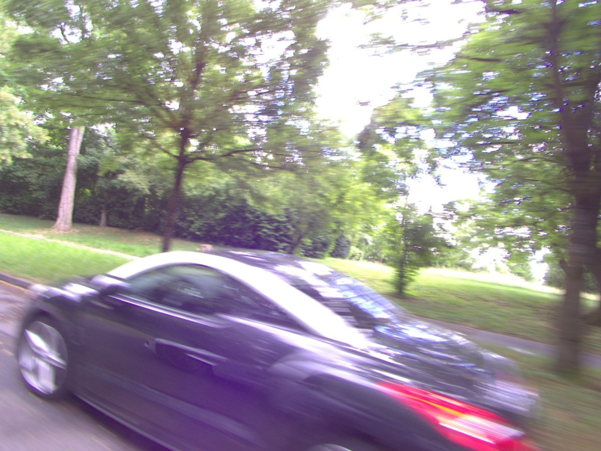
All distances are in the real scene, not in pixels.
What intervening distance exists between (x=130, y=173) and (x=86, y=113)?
32.8ft

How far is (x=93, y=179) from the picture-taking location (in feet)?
75.5

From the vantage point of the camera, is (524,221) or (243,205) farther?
(243,205)

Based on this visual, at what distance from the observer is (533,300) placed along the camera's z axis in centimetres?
1311

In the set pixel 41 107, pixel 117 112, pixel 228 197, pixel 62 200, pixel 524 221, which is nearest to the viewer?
pixel 117 112

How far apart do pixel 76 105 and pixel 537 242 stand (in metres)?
16.6

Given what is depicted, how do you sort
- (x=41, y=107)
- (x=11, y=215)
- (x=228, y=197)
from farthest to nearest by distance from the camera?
(x=11, y=215) → (x=228, y=197) → (x=41, y=107)

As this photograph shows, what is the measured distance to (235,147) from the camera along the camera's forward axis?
32.1ft

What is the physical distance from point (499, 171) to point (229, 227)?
1201 centimetres

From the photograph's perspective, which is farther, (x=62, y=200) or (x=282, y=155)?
(x=62, y=200)

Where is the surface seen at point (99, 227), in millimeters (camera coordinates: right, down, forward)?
(-11894, 122, 21531)

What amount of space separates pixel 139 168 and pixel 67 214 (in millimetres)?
5329

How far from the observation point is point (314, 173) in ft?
29.3

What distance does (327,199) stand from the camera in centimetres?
1557

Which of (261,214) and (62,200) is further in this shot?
(62,200)

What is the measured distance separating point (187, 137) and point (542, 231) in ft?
46.0

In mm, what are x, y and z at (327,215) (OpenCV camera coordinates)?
(961, -362, 13500)

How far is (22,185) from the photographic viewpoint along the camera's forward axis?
26.0 metres

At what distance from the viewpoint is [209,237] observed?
1913 centimetres

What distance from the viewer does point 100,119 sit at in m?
8.12

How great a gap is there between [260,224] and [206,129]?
40.3 ft

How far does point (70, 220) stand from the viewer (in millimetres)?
19693

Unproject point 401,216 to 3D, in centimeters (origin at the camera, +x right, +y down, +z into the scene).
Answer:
(356, -29, 1325)
